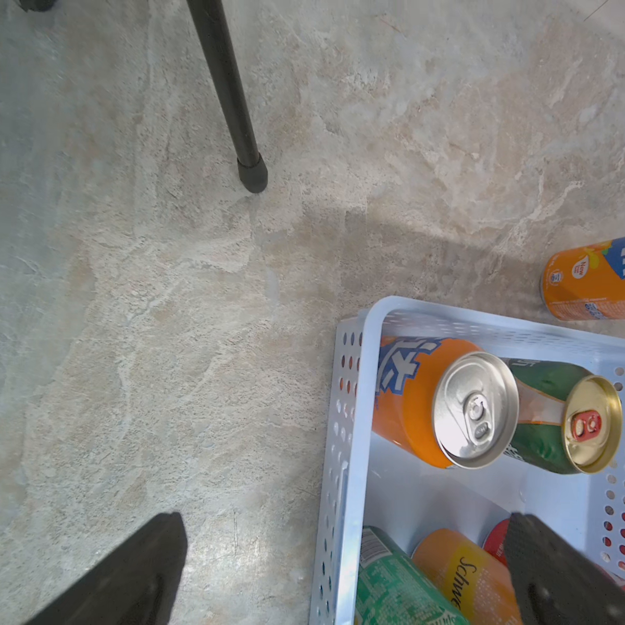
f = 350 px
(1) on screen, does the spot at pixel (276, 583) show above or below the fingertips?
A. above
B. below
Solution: B
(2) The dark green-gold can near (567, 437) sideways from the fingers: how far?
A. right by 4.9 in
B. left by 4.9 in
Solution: A
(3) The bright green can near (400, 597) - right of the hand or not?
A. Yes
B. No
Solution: A
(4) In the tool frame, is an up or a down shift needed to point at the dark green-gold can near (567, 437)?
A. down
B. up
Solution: A
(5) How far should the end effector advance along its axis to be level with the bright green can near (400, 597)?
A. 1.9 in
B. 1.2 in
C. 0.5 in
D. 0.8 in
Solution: A
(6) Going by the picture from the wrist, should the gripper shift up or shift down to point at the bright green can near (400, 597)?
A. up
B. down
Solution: B
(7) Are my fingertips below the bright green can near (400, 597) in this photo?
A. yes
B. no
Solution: B
